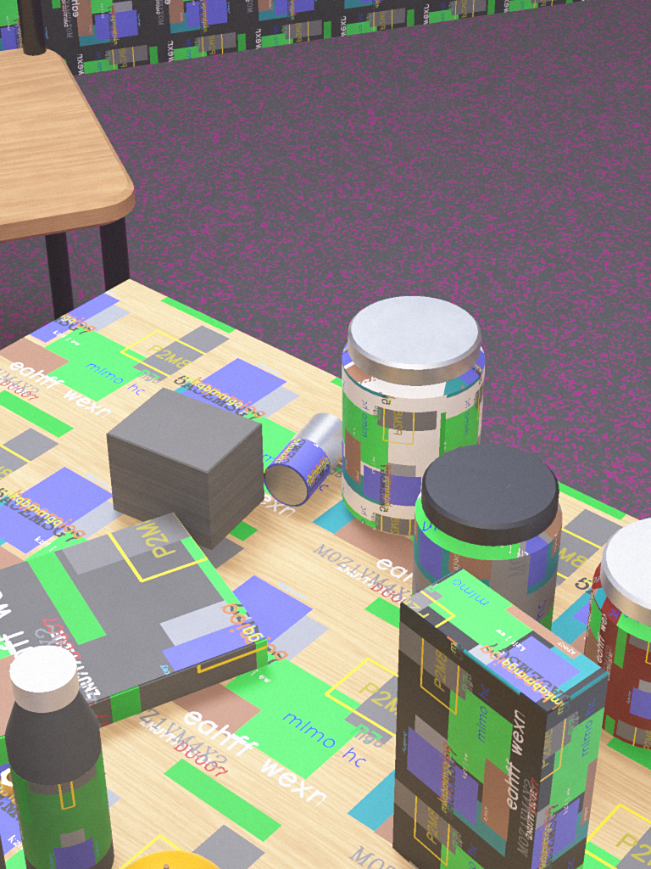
(1) How far into the scene is the jar at column 406, row 403, counting from the camera in centimeters? A rough figure will do. Digits only.
Solution: 97
(2) How far into the scene is point column 461, row 262, counting from the camera in centimeters? A rough figure will do. Digits only.
Solution: 252
(3) How far into the scene is the bottle at column 57, row 765, counting from the camera in centimeters? A rough figure will do. Digits only.
Solution: 77
(4) How far into the scene is the box at column 492, row 734, counting from the camera in centimeters? A rough figure will do. Digits only.
Solution: 73
(5) How far into the scene is point column 76, row 810, counting from the camera in centimeters? A rough figure will do. Digits only.
Solution: 79
(6) How far into the scene is point column 501, row 573, counting from the camera in centimeters? A rough figure will do. Digits only.
Solution: 87
(7) Which has the larger distance to the camera, point column 503, row 625 or point column 390, row 510?
Solution: point column 390, row 510
(8) Which sits further from the lens, point column 448, row 778 or point column 515, row 452?
Solution: point column 515, row 452
